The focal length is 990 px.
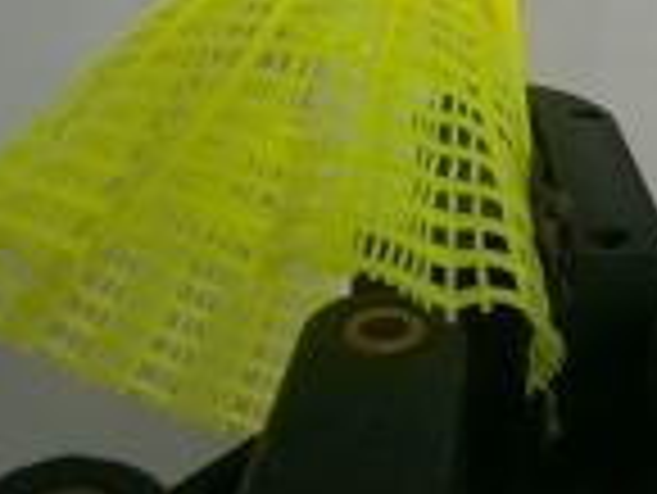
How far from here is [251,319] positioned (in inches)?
3.59

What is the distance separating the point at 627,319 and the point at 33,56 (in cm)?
11.5

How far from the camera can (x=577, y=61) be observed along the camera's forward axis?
6.55 inches

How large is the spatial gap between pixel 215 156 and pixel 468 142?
0.02m

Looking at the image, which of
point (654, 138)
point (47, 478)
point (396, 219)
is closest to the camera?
point (47, 478)

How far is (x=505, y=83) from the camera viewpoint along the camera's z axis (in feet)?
0.33

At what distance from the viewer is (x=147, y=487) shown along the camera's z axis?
65mm

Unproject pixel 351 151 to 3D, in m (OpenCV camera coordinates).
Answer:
(0.002, -0.009, 0.088)

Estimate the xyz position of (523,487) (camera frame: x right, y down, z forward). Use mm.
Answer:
(17, 20, 84)

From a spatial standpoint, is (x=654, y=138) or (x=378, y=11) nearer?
(x=378, y=11)

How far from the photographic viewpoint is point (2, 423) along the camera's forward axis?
157mm

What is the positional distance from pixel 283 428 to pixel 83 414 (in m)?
0.10

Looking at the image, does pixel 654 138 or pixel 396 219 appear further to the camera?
pixel 654 138

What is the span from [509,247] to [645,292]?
12 mm

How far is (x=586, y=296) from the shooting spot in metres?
0.08

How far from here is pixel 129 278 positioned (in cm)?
9.1

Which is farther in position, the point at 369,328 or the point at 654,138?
the point at 654,138

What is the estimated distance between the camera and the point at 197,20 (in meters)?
0.10

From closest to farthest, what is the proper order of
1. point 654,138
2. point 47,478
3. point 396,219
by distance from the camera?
point 47,478, point 396,219, point 654,138

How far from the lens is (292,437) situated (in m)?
0.07

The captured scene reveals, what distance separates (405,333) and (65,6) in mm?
109

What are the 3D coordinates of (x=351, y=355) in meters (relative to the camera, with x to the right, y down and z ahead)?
(0.002, 0.008, 0.073)
